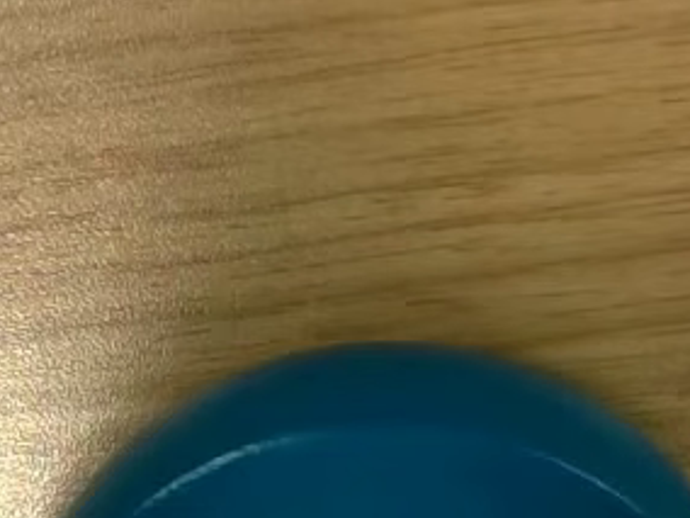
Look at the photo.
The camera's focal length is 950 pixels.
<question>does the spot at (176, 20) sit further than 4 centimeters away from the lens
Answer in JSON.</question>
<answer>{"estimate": true}</answer>
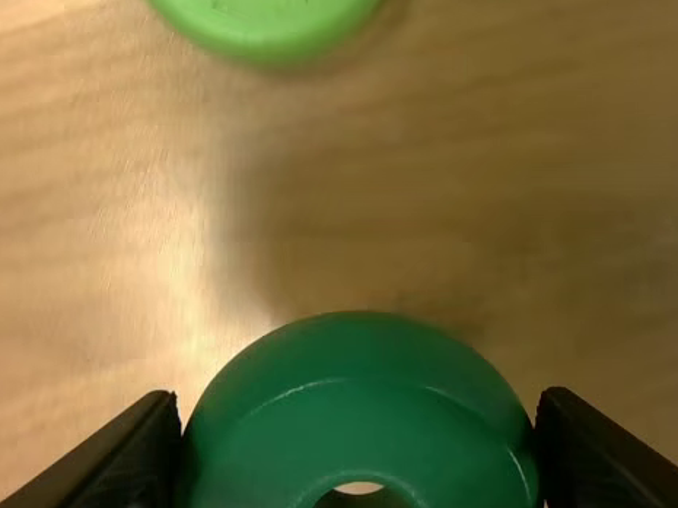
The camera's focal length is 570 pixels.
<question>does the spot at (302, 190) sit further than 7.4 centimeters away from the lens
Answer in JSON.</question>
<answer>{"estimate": true}</answer>
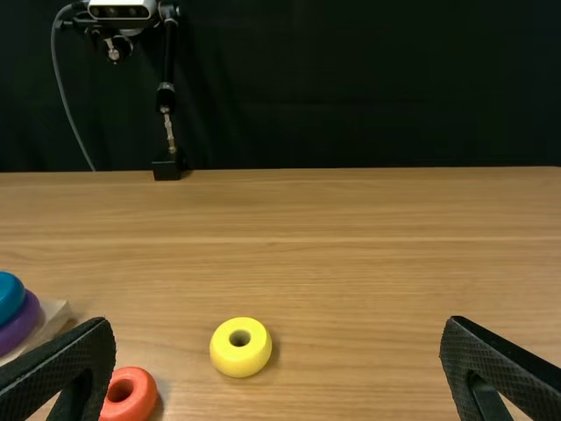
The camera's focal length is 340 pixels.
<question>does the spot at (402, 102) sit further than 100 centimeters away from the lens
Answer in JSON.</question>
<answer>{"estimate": false}</answer>
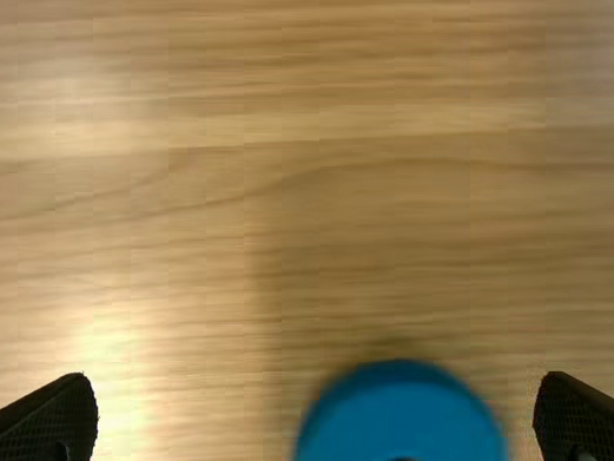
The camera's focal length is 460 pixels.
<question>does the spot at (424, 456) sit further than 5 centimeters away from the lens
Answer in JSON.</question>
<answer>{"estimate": true}</answer>
